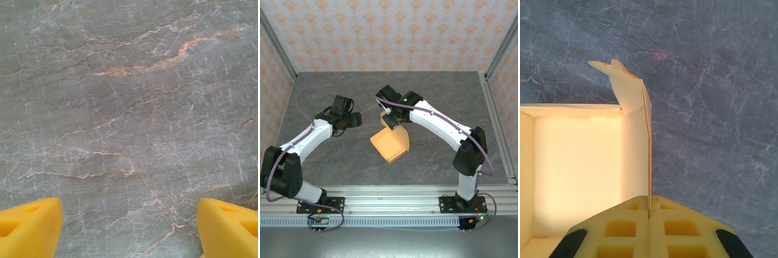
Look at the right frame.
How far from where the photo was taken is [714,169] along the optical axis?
281mm

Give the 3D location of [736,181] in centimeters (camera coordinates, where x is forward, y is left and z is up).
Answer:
(28.7, -11.9, -7.2)

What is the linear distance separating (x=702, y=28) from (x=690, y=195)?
0.713 ft

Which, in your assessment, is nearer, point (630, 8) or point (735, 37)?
point (630, 8)

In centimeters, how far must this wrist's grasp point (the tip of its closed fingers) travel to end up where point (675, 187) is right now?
18.7

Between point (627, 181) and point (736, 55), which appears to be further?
point (736, 55)

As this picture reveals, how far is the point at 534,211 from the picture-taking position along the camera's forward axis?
0.23 meters

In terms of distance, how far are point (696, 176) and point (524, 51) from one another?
25.6 cm

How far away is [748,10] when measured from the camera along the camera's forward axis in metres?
0.28

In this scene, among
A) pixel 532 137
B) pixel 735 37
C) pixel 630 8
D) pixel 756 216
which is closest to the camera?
pixel 532 137

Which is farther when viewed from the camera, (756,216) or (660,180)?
(756,216)

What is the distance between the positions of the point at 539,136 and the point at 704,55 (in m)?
0.22

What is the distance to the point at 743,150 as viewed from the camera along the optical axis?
0.939 feet

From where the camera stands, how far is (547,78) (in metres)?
0.24

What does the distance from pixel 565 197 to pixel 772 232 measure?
0.29 metres

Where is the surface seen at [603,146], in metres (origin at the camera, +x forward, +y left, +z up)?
(0.241, 0.052, -0.020)

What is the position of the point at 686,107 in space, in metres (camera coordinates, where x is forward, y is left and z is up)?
(0.269, -0.048, 0.027)

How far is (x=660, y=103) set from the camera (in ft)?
0.87

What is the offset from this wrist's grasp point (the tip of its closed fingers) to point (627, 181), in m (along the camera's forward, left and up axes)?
(0.145, 0.026, -0.025)

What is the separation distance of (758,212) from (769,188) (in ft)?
0.12

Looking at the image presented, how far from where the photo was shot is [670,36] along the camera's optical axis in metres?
0.26

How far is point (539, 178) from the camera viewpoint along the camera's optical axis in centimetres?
23.3

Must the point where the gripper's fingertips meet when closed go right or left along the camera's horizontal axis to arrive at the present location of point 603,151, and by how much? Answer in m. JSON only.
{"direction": "left", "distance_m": 0.053}

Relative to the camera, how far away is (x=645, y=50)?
0.841ft

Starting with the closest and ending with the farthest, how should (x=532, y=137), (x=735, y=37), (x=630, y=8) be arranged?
(x=532, y=137) < (x=630, y=8) < (x=735, y=37)

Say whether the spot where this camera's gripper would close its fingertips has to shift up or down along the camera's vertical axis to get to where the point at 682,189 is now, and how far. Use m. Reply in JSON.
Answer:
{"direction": "down", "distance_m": 0.045}

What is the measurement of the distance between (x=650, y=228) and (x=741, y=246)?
0.03m
